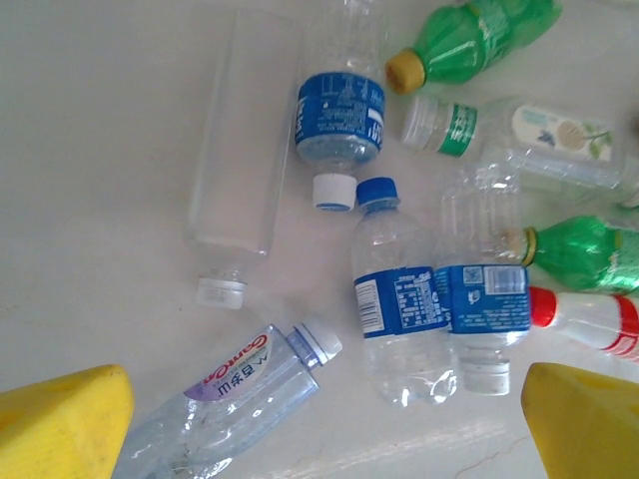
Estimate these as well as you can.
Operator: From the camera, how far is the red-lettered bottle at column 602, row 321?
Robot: 29.4 cm
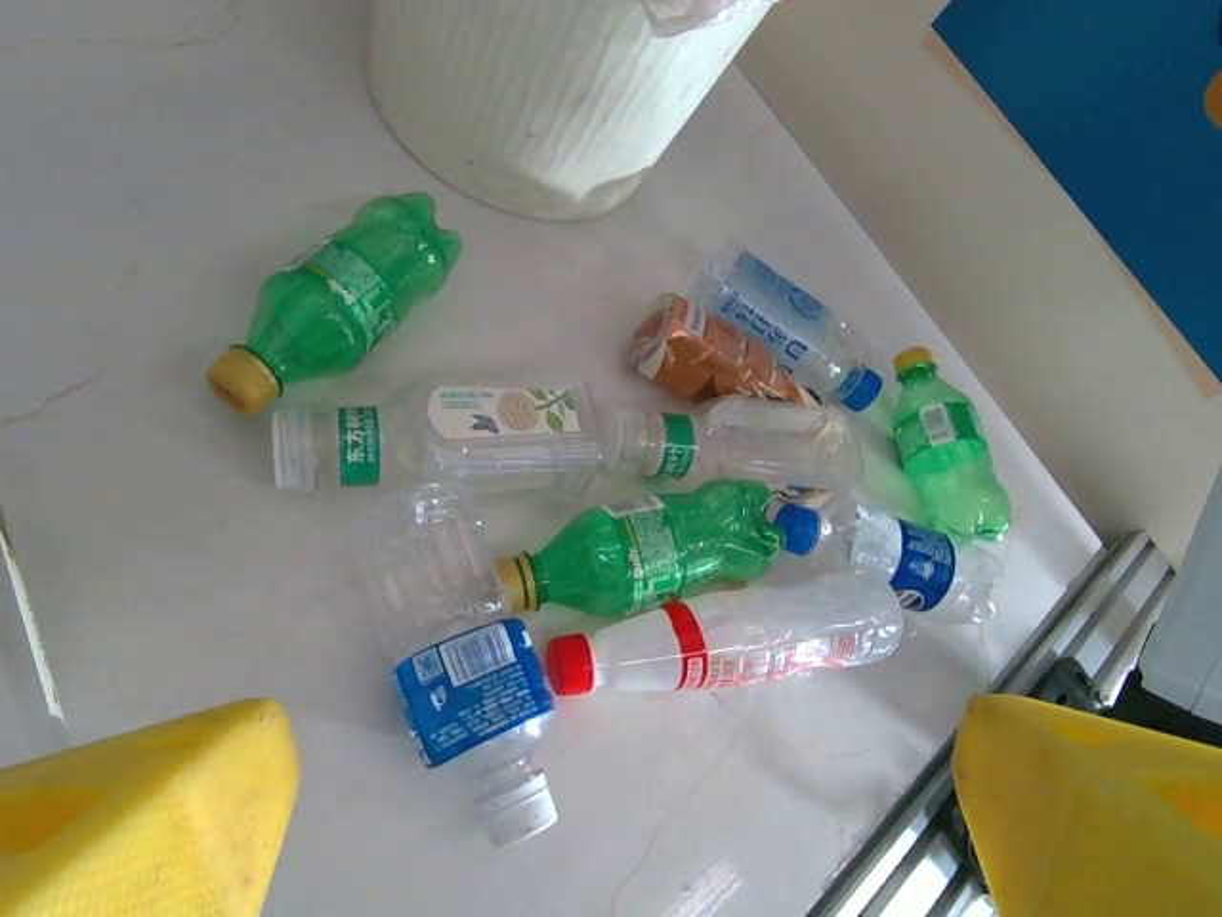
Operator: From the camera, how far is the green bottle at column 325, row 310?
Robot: 36.8 cm
